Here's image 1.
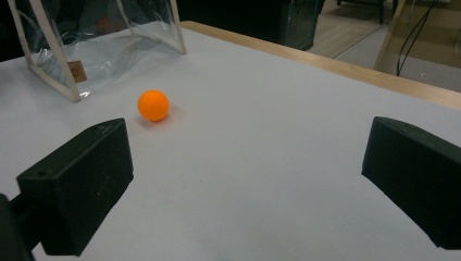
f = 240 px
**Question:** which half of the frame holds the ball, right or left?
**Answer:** left

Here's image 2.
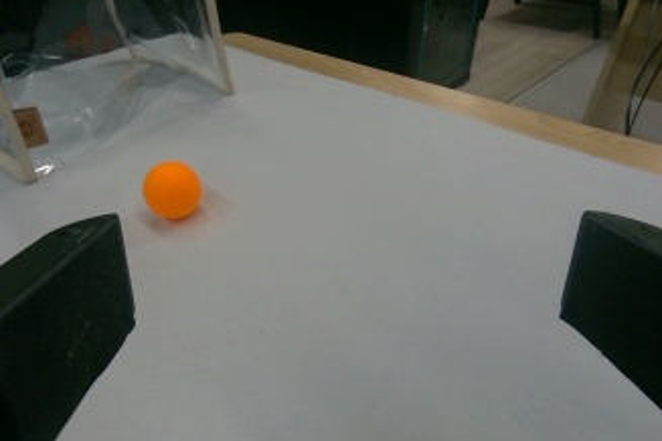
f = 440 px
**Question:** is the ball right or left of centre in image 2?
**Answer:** left

